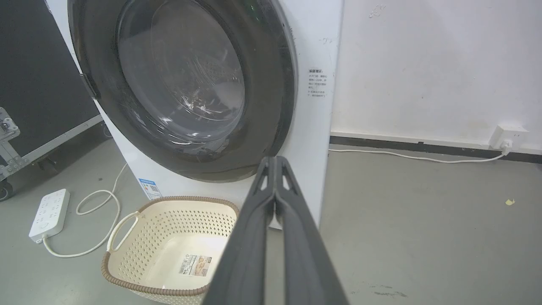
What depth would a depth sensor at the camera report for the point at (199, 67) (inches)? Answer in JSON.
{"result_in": 17.1}
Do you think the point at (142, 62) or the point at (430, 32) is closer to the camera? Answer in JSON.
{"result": "point at (142, 62)"}
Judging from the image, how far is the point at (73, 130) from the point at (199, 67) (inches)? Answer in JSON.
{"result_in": 40.5}
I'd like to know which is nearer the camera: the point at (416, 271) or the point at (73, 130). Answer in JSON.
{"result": "point at (416, 271)"}
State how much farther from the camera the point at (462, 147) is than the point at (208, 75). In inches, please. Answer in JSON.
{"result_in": 15.5}
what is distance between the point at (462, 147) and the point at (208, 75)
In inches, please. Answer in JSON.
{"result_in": 40.4}
